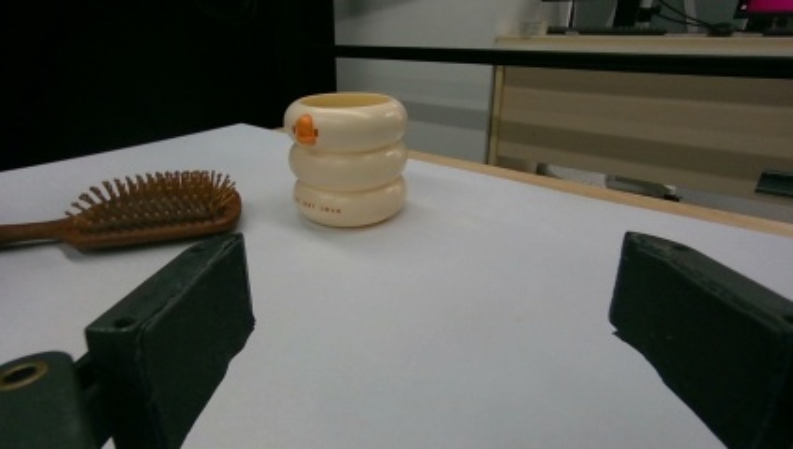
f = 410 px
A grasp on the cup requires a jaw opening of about 99mm.
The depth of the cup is 321mm.
